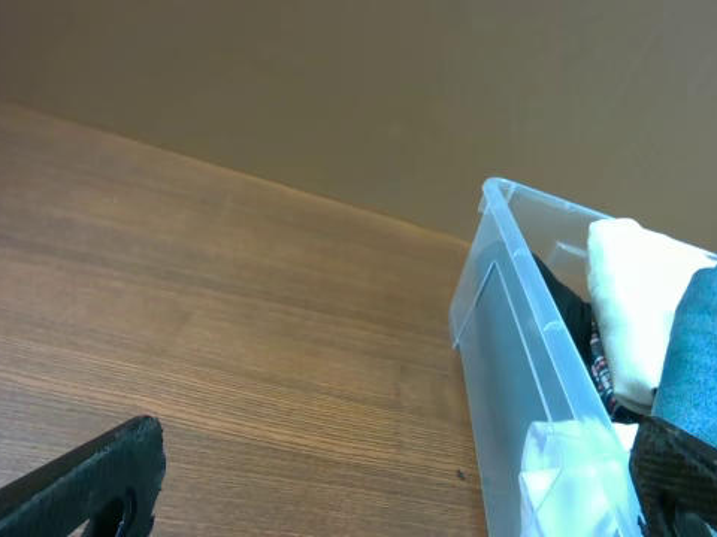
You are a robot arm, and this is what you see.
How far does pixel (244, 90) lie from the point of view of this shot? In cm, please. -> 55.0 cm.
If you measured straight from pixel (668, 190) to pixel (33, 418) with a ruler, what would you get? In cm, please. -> 66.8 cm.
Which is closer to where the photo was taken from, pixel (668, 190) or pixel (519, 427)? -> Pixel (519, 427).
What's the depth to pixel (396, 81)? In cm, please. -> 53.2 cm.
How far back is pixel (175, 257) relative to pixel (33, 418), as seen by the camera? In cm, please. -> 15.4 cm.
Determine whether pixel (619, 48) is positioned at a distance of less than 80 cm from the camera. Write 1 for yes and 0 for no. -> 1
